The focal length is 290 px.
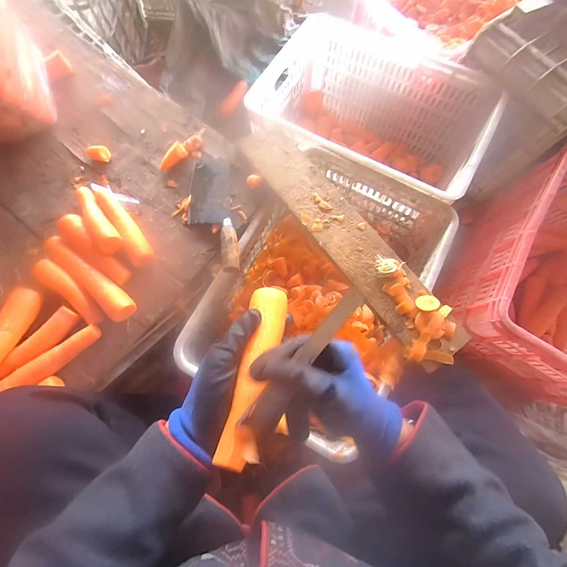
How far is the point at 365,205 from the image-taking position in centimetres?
69.5

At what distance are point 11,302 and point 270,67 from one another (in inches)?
27.61

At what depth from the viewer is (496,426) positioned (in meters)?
0.427

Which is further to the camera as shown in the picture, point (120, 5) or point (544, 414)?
point (120, 5)

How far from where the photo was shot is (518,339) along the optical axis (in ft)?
1.688

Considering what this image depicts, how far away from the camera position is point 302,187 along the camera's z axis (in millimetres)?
563

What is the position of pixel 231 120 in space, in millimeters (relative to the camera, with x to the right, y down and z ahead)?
(-182, -573, 1026)

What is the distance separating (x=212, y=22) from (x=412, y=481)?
1.225 meters

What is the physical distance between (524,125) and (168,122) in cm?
80.8

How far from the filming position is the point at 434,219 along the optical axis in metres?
0.611

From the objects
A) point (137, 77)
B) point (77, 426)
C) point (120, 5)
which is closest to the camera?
point (77, 426)

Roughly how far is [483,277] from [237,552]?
25.93 inches

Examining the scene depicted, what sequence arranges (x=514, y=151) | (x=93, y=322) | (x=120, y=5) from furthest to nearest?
(x=120, y=5), (x=514, y=151), (x=93, y=322)

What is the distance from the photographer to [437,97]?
742 mm

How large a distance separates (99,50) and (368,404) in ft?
2.972

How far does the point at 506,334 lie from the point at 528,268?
43.2 centimetres

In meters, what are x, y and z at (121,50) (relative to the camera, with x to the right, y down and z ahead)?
(-0.497, -0.715, 0.893)

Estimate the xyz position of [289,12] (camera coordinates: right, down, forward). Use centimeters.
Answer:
(2.1, -96.9, 104.5)

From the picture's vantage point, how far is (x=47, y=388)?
0.368 metres

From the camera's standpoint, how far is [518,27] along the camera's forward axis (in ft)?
2.109

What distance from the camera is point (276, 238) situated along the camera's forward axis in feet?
2.235

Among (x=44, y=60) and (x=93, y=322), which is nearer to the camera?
(x=93, y=322)

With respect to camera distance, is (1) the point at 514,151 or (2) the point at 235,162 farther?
(1) the point at 514,151
